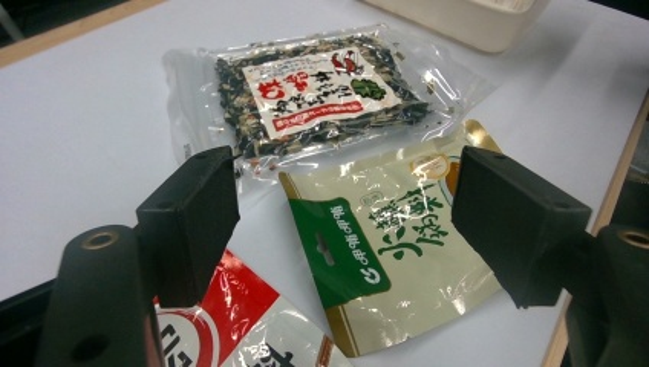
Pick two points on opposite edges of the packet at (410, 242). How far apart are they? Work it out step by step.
Actual span ≈ 13.2 cm
Endpoints: (386, 153), (434, 326)
Span in pixels = sqrt((434 - 386)^2 + (326 - 153)^2) = 180 px
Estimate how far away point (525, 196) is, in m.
0.08
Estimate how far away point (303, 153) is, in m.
0.26
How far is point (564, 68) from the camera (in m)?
0.36
